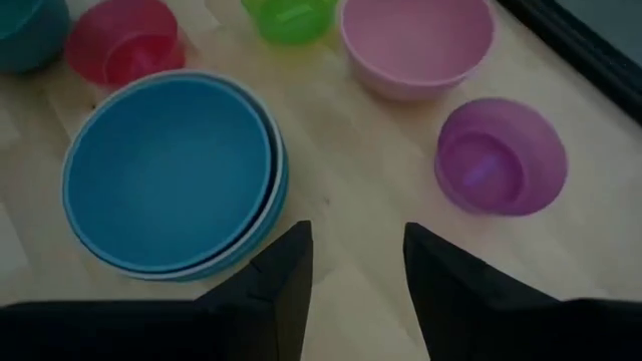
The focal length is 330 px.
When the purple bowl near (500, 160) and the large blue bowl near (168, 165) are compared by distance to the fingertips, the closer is the large blue bowl.
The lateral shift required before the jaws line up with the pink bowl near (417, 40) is 9.7 centimeters to the right.
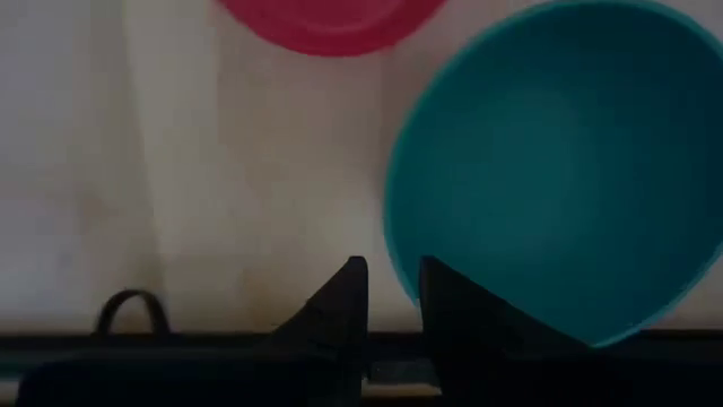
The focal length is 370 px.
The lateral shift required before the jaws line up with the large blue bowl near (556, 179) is 10.0 centimeters to the right.
